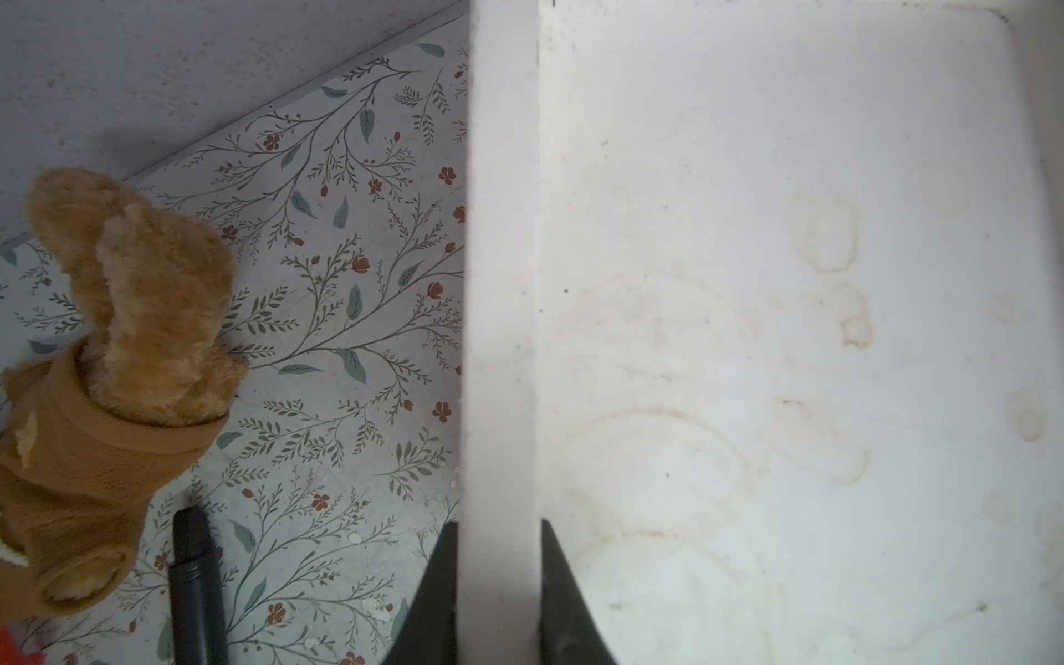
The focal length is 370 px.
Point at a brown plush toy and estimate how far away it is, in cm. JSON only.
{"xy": [119, 409], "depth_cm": 24.3}
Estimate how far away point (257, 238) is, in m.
0.348
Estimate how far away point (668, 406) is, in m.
0.105
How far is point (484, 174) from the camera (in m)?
0.079
